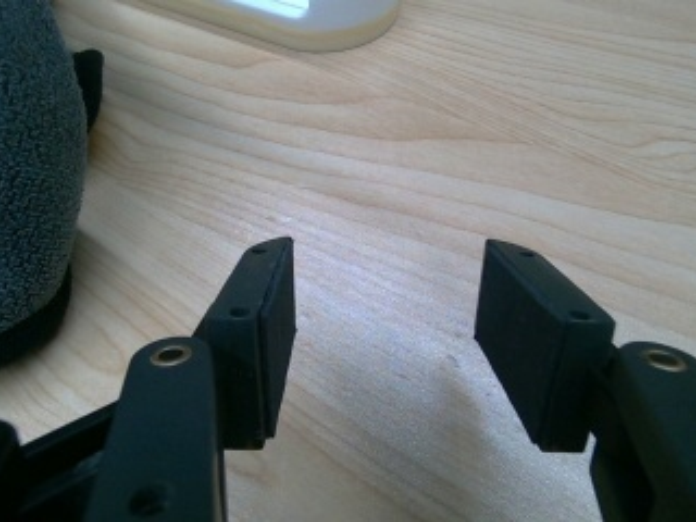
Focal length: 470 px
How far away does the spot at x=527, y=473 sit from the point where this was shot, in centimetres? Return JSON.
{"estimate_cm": 10.6}
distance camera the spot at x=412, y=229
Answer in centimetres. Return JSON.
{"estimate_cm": 14.6}
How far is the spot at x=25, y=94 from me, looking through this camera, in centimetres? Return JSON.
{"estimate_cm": 11.0}
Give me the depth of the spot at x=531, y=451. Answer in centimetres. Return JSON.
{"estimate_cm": 10.9}
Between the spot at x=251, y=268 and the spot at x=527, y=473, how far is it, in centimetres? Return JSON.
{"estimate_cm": 7.7}
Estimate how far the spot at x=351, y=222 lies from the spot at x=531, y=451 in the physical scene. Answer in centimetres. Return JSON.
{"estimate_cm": 8.0}
